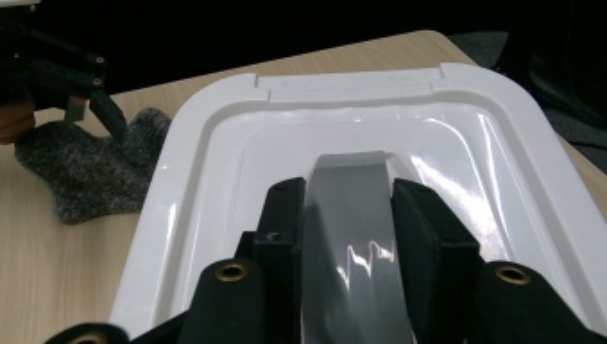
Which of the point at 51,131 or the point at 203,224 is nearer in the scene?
the point at 203,224

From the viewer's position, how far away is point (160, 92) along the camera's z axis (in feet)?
1.641

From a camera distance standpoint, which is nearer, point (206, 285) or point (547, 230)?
point (206, 285)

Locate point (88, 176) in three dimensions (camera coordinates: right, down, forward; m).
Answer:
(-0.191, 0.004, 0.348)

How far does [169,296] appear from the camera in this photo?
11.4 centimetres

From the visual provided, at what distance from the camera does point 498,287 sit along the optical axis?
0.203 ft

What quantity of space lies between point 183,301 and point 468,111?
14.2cm

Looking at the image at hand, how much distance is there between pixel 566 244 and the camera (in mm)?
113

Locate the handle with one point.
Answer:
(351,262)

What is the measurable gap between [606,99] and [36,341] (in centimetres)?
174.1

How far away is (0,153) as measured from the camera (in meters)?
0.431

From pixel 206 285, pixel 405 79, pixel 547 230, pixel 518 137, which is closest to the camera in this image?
pixel 206 285

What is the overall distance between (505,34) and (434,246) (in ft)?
6.138

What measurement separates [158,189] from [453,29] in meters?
1.517

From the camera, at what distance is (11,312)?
1.014 ft

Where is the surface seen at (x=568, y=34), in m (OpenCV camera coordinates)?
(0.939, -0.486, 1.365)

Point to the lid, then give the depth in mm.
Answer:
(226, 146), 167 mm

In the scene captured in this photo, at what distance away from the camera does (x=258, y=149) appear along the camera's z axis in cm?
16.2

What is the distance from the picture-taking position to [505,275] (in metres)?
0.066
